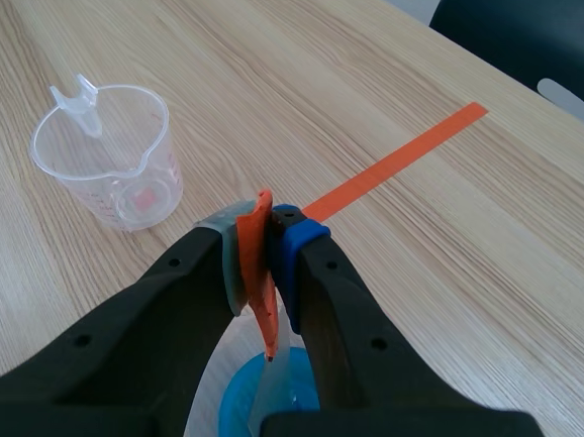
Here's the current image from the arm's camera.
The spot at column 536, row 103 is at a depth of 0.387 m.
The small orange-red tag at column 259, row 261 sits 0.122 m from the camera.
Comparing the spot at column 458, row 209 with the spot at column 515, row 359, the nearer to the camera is the spot at column 515, row 359.
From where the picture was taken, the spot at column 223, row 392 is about 0.262 m away.
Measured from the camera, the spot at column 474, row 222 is 0.320 m away.
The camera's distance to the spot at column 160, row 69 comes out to 0.436 m.
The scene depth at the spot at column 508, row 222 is 0.318 m.
